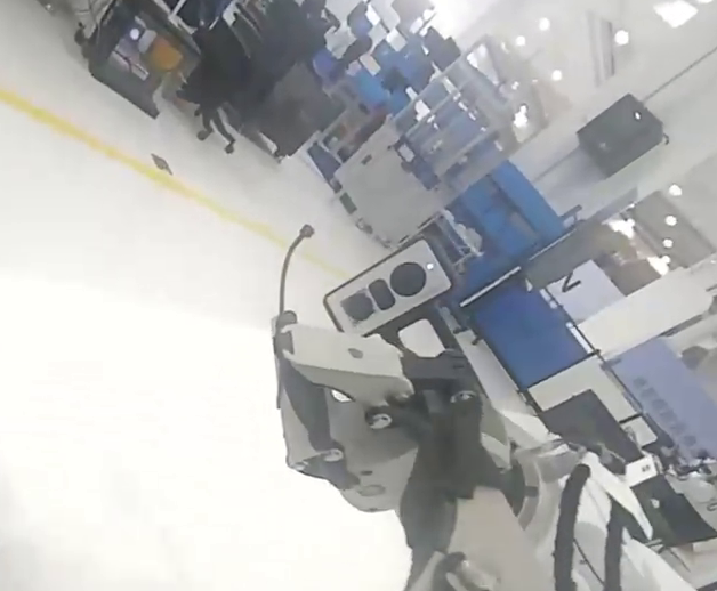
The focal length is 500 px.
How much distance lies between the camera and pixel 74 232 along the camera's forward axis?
5.439 feet

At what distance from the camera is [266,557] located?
1.478 feet

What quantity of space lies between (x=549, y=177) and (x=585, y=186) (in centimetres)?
29.4

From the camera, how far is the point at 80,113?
2.214 metres

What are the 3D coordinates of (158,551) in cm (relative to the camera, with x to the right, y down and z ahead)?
(-14.9, 19.8, 34.4)

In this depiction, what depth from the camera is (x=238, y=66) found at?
3.774 m

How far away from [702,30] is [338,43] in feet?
9.766

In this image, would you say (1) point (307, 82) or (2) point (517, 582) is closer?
(2) point (517, 582)

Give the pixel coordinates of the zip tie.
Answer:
(283, 278)

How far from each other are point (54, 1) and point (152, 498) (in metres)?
3.141

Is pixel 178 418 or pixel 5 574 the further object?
pixel 178 418

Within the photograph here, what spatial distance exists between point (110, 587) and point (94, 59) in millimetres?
2915

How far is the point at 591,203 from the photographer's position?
576.6 centimetres

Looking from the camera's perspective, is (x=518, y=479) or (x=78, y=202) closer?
(x=518, y=479)

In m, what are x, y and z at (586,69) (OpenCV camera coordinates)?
(1.905, -1.999, 6.302)

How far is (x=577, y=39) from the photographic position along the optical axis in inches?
248.74

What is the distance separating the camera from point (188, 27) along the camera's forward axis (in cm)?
320.0

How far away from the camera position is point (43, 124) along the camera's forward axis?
6.363 ft
